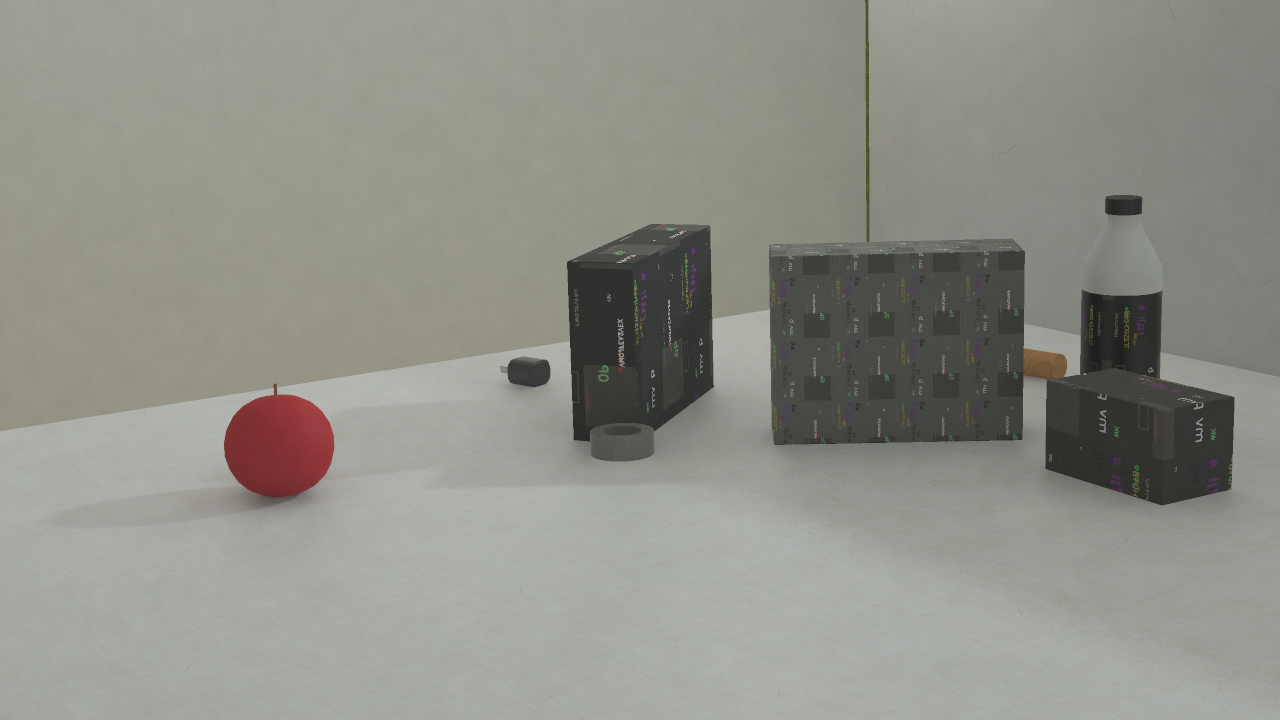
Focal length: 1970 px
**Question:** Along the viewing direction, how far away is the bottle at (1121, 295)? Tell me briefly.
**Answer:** 162 cm or so.

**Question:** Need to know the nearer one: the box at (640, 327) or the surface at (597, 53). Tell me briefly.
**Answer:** It looks like the box at (640, 327) is nearer.

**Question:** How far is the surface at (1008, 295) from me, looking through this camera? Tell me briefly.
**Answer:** That's 159 cm.

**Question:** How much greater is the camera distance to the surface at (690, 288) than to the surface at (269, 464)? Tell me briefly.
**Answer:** 28 cm behind.

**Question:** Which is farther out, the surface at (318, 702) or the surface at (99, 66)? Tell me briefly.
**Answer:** That's the surface at (99, 66).

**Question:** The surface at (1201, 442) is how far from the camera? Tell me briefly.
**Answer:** The depth is 144 cm.

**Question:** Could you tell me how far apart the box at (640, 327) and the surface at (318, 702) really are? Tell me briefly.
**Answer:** ~60 cm

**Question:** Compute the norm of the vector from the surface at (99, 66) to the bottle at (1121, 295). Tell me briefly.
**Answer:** Roughly 269 cm in a straight line.

